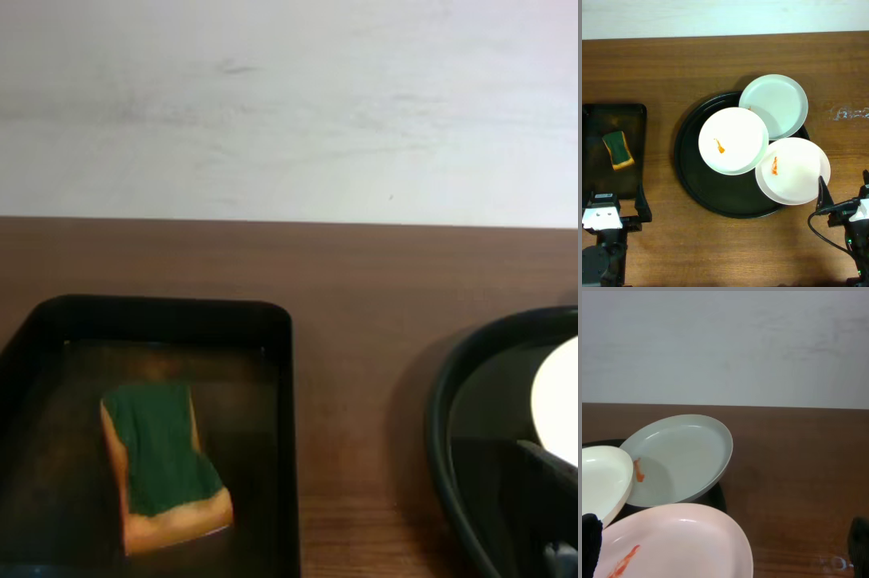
Operator: How far into the scene is the tray at (458, 450), counting from the camera, in centimetres? Reply in plain English.
Robot: Approximately 31.6 centimeters.
Operator: How far should the hand move laterally to line up with the tray at (458, 450), in centimetres? Reply in plain English.
Robot: Approximately 12.7 centimeters to the right.
